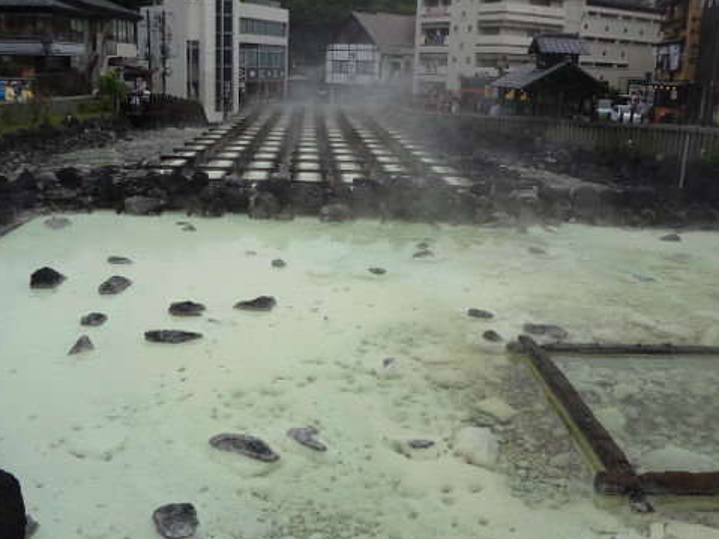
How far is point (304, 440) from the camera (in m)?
6.266
